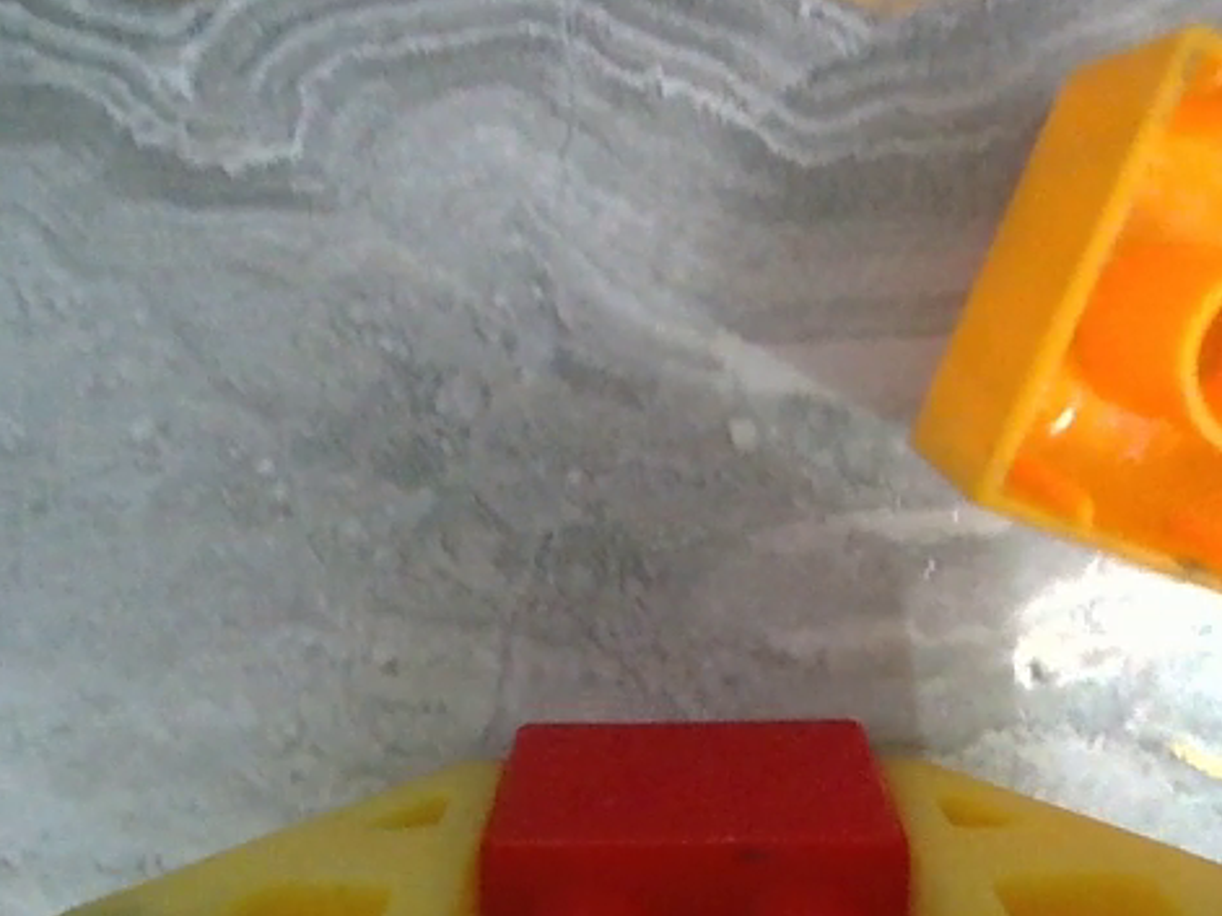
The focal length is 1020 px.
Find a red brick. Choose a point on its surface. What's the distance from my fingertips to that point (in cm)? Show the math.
Where the fingertips would meet: at (688, 823), depth ≈ 9.3 cm
Red brick: at (694, 867), depth ≈ 7.3 cm
Ahead = object depth - fingertip depth = 7.3 - 9.3 = -2.0 cm
Right of the fingertips ≈ 0.0 cm
Down from the fingertips ≈ -0.4 cm
Total distance = √(ahead² + right² + down²) = √((-2.0)² + 0.0² + (-0.4)²) = 2.0 cm
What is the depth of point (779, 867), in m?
0.073
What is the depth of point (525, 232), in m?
0.083
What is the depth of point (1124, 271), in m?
0.073
